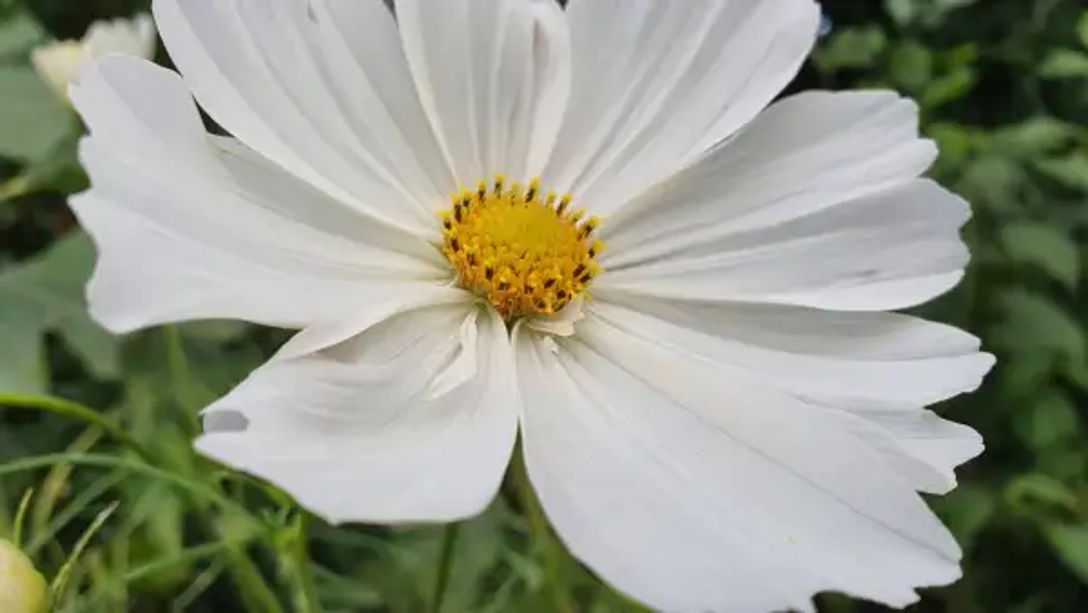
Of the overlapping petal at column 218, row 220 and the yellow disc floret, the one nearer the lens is the overlapping petal.
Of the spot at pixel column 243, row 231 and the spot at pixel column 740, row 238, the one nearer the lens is the spot at pixel column 243, row 231.
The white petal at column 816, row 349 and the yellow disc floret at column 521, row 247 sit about 28 millimetres from each other.
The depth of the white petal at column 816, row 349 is 187 millimetres.
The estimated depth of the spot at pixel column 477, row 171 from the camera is 199 millimetres.
